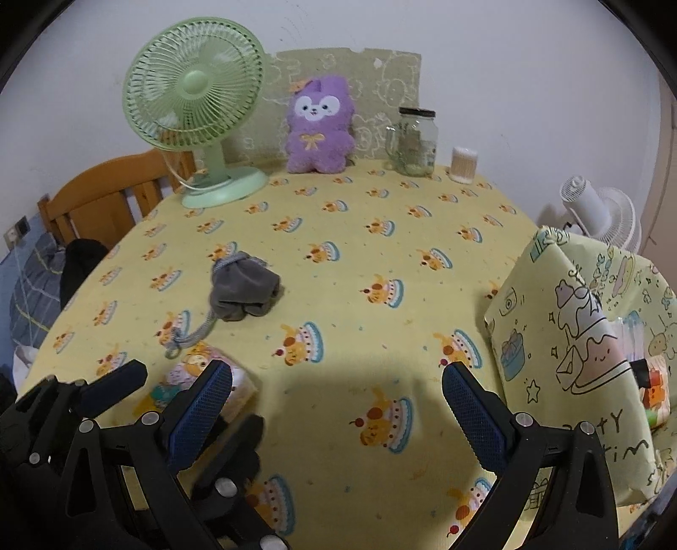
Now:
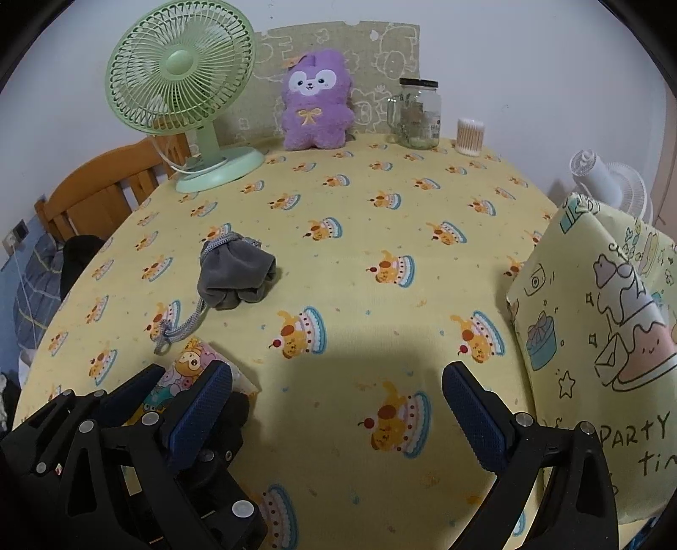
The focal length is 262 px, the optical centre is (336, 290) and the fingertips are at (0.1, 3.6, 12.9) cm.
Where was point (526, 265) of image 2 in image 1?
[501, 289]
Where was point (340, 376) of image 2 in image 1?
[335, 382]
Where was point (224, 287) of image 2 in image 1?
[233, 300]
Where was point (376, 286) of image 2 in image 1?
[368, 305]
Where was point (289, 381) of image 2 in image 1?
[290, 385]
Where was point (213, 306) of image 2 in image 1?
[221, 317]
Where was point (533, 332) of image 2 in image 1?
[506, 347]
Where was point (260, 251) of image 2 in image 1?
[266, 270]
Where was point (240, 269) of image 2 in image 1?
[248, 285]
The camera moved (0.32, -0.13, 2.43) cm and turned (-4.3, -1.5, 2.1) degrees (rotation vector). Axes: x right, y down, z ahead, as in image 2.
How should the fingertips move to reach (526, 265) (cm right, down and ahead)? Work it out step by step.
Match in image 1: (501, 289)
Lens distortion: too large to triangulate
Depth ≈ 13.0 cm
Right of the camera ≈ 11.7 cm
Down from the camera ≈ -1.6 cm
Offset = (right, down, depth) - fingertips = (11.7, -1.6, 13.0) - (0.1, 3.6, 12.9) = (11.6, -5.2, 0.1) cm
Between the fingers? no
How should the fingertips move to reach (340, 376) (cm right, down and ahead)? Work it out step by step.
Match in image 1: (335, 382)
Lens distortion: too large to triangulate
Depth ≈ 14.2 cm
Right of the camera ≈ 0.2 cm
Down from the camera ≈ 4.9 cm
Offset = (right, down, depth) - fingertips = (0.2, 4.9, 14.2) - (0.1, 3.6, 12.9) = (0.1, 1.3, 1.3) cm
Between the fingers? maybe
